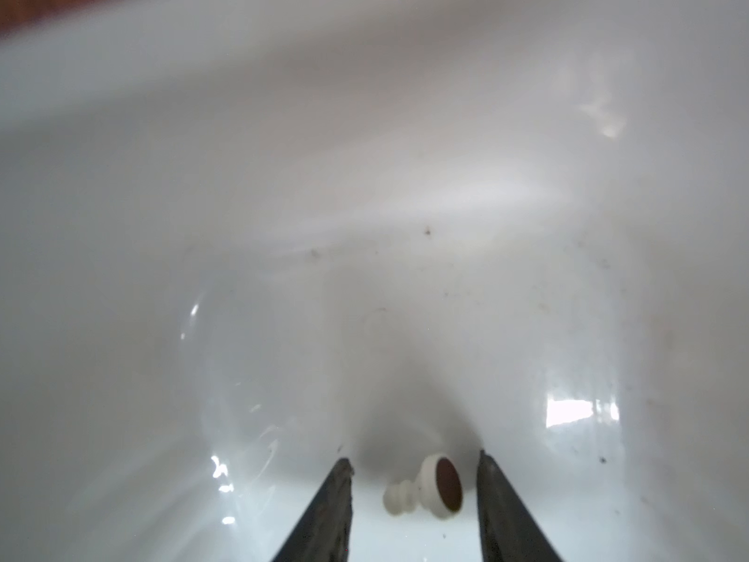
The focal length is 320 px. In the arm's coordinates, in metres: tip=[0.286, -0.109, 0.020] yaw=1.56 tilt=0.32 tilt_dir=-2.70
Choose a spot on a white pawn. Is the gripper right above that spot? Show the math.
White pawn: at (435, 490)
Spot straight below the gripper: (415, 467)
Gap right in the picture ≈ 0.007 m
Gap up in the picture ≈ -0.002 m
Picture right, in the arm's axes = (cos(yaw), sin(yaw)) = (cos(1.56), sin(1.56)) = (0.011, 1.000)
Picture up, in the arm's axes = (-sin(yaw), cos(yaw)) = (-1.000, 0.011)
Move = gap right × picture right + gap up × picture up = 0.007 × (0.011, 1.000) + (-0.002) × (-1.000, 0.011) = (0.002, 0.007) m
Goal = tip + move = (0.286, -0.109) + (0.002, 0.007) = (0.288, -0.102) m
Length of the move = √(0.002² + 0.007²) = 0.007 m
Lined up (within 0.02 m)? 0.007 < 0.02, so yes
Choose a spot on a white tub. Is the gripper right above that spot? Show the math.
White tub: at (354, 229)
Spot straight below the gripper: (415, 467)
Gap right in the picture ≈ -0.017 m
Gap up in the picture ≈ 0.068 m
Picture right, in the arm's axes = (cos(yaw), sin(yaw)) = (cos(1.56), sin(1.56)) = (0.011, 1.000)
Picture up, in the arm's axes = (-sin(yaw), cos(yaw)) = (-1.000, 0.011)
Move = gap right × picture right + gap up × picture up = -0.017 × (0.011, 1.000) + 0.068 × (-1.000, 0.011) = (-0.068, -0.016) m
Goal = tip + move = (0.286, -0.109) + (-0.068, -0.016) = (0.218, -0.125) m
Length of the move = √((-0.068)² + (-0.016)²) = 0.070 m
Lined up (within 0.02 m)? 0.070 ≥ 0.02, so no
